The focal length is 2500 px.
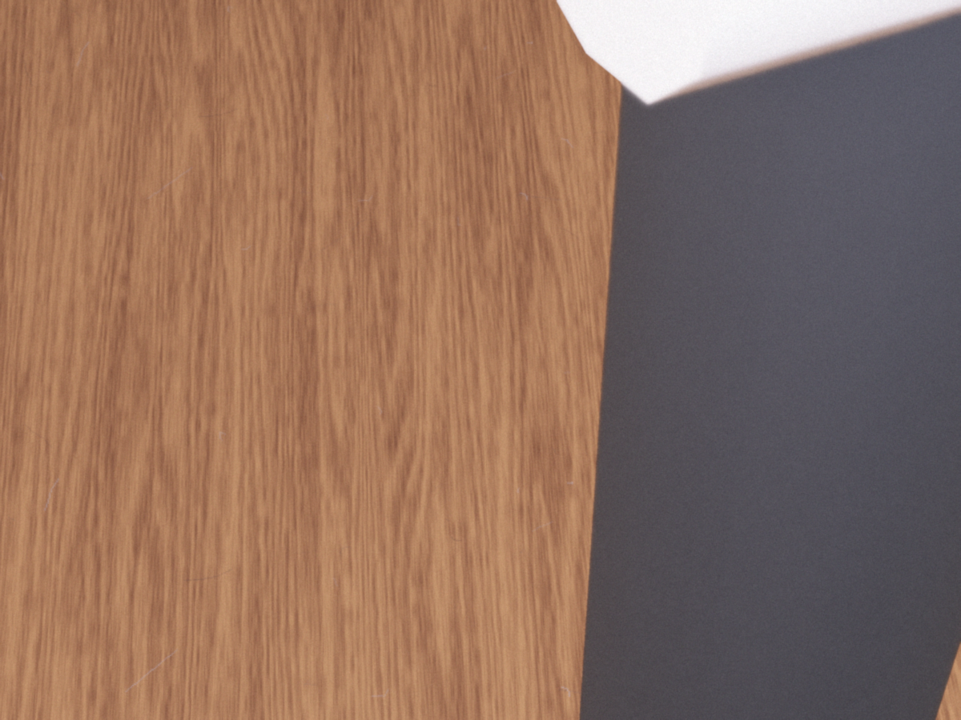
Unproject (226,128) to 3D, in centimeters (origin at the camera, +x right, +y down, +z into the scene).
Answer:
(-11.3, -10.3, 111.0)

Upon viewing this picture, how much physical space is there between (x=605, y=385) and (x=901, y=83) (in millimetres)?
114

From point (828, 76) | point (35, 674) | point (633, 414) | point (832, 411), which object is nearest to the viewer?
point (828, 76)

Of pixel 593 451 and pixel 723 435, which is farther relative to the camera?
pixel 593 451

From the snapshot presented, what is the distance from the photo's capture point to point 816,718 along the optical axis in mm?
409

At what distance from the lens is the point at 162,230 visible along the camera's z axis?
3.520ft

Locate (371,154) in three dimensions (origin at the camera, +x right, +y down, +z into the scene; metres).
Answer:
(-0.048, -0.090, 1.098)

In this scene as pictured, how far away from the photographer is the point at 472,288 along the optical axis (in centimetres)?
104.7

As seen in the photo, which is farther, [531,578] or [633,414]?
[531,578]

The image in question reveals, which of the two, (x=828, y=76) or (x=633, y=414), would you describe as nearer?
(x=828, y=76)

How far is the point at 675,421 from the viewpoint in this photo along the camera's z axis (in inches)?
13.98

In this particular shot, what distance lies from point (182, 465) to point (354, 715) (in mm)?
137

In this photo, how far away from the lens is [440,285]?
1049 mm

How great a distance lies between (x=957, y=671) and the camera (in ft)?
3.027

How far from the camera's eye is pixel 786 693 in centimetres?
40.1

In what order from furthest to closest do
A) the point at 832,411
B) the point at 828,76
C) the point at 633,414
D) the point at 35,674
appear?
1. the point at 35,674
2. the point at 633,414
3. the point at 832,411
4. the point at 828,76

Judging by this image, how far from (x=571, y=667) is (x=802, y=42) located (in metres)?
0.695

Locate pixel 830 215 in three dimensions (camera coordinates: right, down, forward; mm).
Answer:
(42, -17, 302)

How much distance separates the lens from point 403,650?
93.5 cm

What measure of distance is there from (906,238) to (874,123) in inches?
0.83

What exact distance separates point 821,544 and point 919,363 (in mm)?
45

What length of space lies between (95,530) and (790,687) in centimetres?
60.9

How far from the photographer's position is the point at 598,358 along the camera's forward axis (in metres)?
1.021
